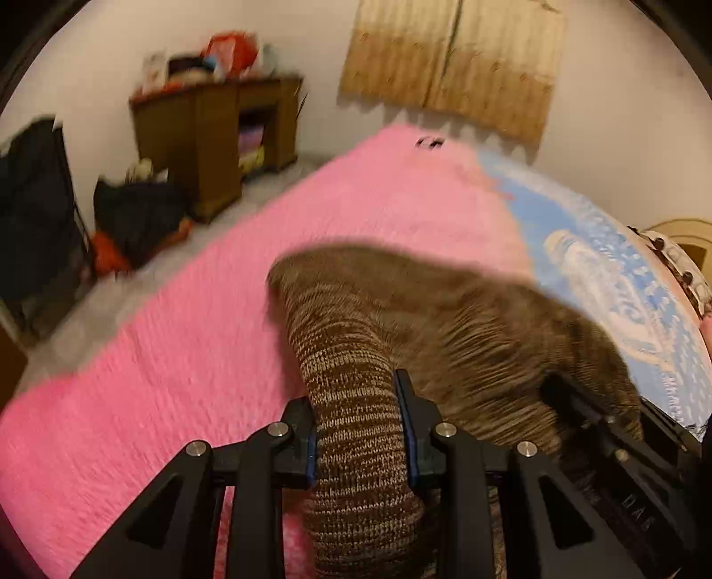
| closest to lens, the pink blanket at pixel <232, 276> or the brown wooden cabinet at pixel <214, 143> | pink blanket |
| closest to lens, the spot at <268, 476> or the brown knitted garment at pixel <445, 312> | spot at <268, 476> |
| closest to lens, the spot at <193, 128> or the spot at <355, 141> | spot at <193, 128> |
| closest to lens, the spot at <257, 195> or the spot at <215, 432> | spot at <215, 432> |
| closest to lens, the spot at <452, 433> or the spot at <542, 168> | spot at <452, 433> |
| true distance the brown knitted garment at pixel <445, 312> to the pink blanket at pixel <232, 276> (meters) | 0.148 |
